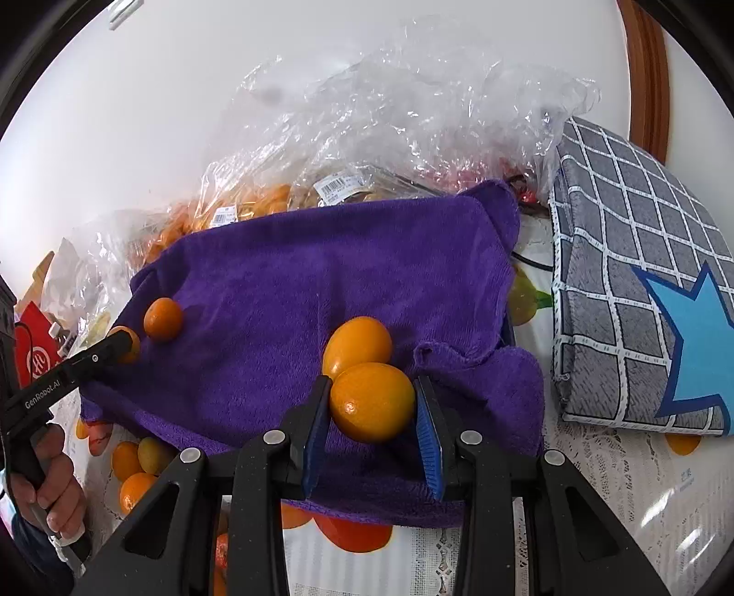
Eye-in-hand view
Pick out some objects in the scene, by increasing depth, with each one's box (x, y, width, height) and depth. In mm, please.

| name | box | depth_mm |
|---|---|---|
| clear plastic bag | [197, 17, 402, 197] | 215 |
| purple towel | [82, 182, 461, 345] | 215 |

